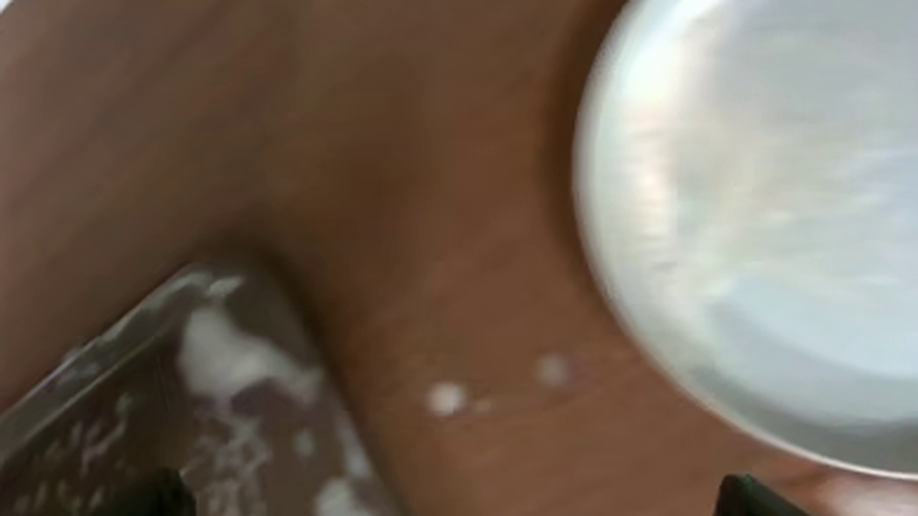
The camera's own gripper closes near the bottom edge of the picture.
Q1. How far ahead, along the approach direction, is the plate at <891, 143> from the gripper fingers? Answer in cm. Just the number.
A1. 16.1

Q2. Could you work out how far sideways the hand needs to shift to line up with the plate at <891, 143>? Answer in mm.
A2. right 142

